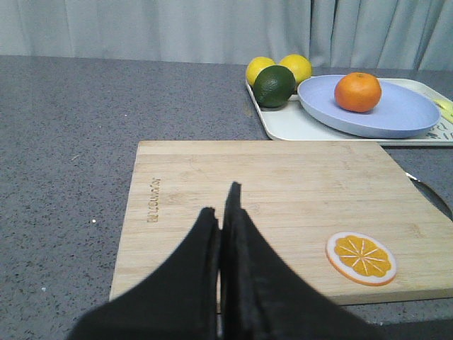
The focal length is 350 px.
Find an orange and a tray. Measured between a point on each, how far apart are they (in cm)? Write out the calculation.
Orange: pixel (357, 90), depth ≈ 56.3 cm
Tray: pixel (288, 123), depth ≈ 55.8 cm
Gap in the image plane ≈ 12.5 cm
Depth gap = 56.3 - 55.8 = 0.5 cm
Straight-line distance = √(gap in the image plane² + depth gap²) = √(12.5² + 0.5²) = 12.5 cm
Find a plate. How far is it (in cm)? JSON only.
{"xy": [405, 113], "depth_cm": 61.1}
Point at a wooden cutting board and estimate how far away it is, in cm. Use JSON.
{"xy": [308, 191], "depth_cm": 38.2}
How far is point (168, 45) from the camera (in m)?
0.770
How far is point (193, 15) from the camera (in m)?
0.740
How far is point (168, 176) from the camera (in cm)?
38.8
